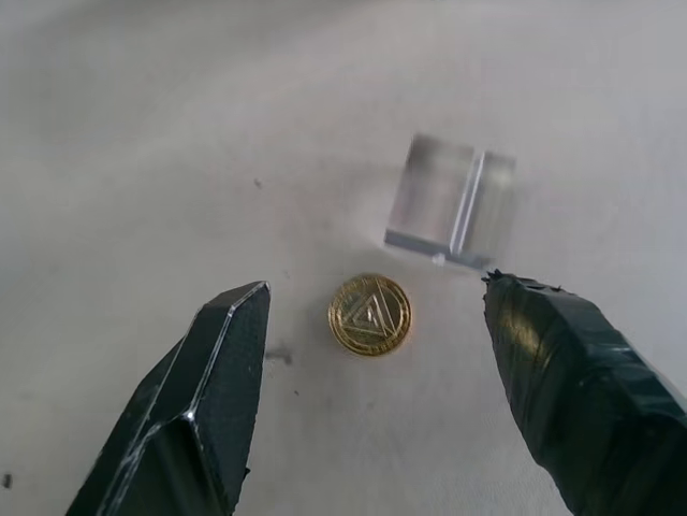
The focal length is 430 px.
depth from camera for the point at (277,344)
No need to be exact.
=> approximately 5 inches
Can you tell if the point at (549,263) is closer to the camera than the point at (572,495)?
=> no
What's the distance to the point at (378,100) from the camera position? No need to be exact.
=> approximately 5 inches
